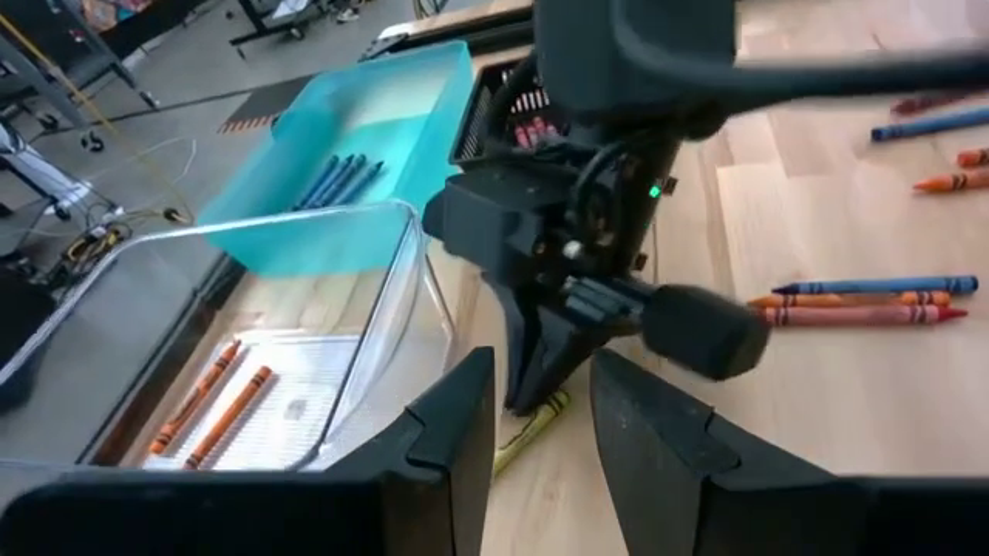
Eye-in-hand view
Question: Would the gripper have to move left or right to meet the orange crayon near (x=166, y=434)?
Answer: left

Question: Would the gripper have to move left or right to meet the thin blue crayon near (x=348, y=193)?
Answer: left

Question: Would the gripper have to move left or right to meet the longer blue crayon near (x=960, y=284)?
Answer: right

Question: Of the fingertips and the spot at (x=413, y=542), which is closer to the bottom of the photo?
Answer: the spot at (x=413, y=542)

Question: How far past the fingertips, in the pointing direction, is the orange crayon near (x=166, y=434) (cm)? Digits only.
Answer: 18.6

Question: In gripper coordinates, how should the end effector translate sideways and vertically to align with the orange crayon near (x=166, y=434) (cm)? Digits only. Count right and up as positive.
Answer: -23.9, -15.9

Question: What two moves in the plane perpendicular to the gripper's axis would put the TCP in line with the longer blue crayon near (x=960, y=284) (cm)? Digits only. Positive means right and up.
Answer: 22.3, -3.1

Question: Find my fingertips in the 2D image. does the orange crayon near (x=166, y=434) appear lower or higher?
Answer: lower

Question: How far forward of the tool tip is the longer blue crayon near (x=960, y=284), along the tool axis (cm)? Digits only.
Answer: 13.9

